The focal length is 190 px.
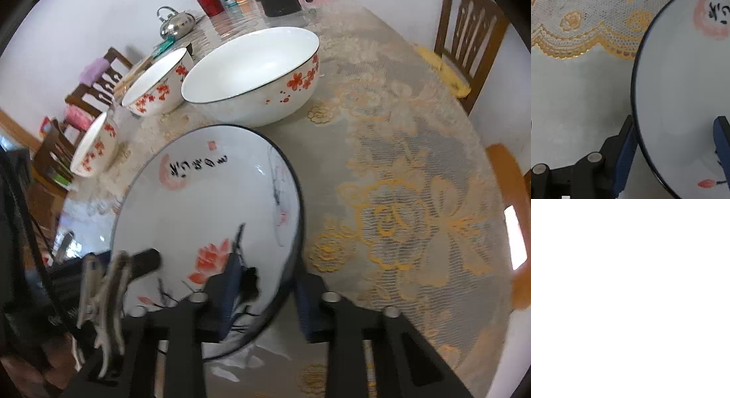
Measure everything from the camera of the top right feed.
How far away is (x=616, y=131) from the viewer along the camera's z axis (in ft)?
0.45

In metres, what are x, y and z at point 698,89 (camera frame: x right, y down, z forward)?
(0.046, -0.006, 0.127)

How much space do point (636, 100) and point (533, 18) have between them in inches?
5.08

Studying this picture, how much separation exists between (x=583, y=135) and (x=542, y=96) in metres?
0.04

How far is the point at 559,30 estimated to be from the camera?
0.15m

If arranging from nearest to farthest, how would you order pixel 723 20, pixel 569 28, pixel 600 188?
pixel 600 188
pixel 723 20
pixel 569 28

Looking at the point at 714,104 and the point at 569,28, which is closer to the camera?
the point at 714,104

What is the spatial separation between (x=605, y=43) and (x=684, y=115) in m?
0.08

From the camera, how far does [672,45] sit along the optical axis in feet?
0.39

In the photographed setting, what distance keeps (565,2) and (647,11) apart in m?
0.08

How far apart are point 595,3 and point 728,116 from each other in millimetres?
140

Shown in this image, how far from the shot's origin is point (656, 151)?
0.11 meters

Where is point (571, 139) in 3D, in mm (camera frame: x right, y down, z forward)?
(-45, 30, 139)

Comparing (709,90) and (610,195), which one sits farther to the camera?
(709,90)

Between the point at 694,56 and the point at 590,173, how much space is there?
99mm

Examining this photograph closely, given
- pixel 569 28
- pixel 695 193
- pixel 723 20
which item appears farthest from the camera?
pixel 569 28

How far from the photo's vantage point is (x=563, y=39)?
5.81 inches

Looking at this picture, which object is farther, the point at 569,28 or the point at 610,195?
the point at 569,28

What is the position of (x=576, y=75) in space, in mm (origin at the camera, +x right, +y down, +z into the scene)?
(-42, -17, 143)

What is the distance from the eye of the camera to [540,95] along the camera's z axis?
145 mm

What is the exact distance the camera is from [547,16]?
15.2 centimetres

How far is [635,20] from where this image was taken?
0.14 meters

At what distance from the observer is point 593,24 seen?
14.7 centimetres
